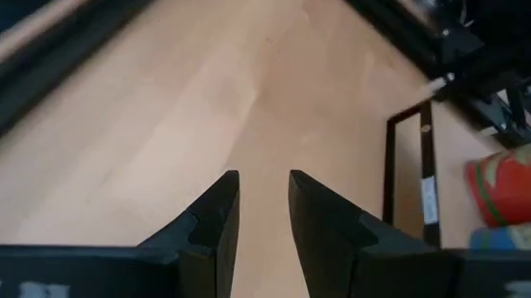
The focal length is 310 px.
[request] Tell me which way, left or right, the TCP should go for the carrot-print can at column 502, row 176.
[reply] right
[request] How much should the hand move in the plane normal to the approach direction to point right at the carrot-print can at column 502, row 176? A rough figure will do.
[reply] 19 centimetres right and 6 centimetres down
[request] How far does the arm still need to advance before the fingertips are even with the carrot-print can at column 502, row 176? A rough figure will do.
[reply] 11 centimetres
